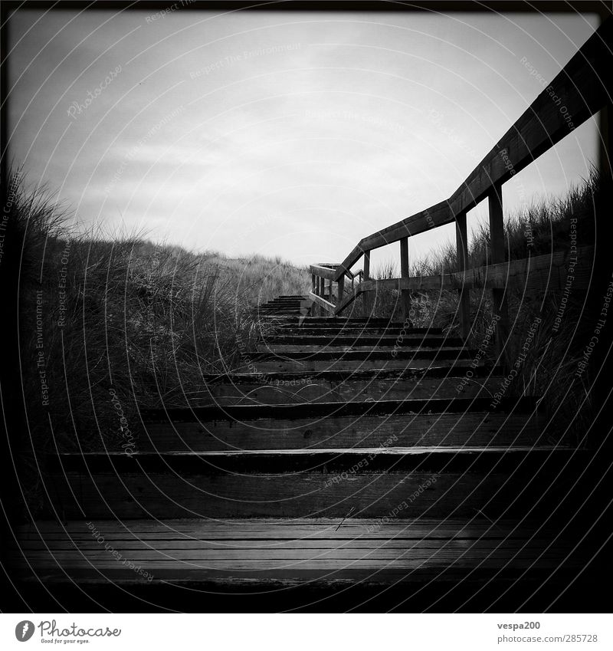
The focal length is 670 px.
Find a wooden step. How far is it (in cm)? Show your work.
Pixel: (293, 550)
Edge pixels: (12, 554), (591, 550)
Span in pixels = √((591 − 12)² + (554 − 550)²) = 579 px
Physical span ≈ 121.0 cm
Depth = focal length × physical span ÷ span in pixels = 670 × 121.0 ÷ 579 = 140.0 cm
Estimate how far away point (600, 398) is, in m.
1.496
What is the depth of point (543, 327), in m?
2.127
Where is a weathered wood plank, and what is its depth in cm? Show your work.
Pixel: (314, 494)
Edge pixels: (57, 494), (578, 494)
Span in pixels = 578 − 57 = 521 px
Physical span ≈ 121.9 cm
Depth = focal length × physical span ÷ span in pixels = 670 × 121.9 ÷ 521 = 156.8 cm
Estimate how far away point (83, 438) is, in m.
1.746
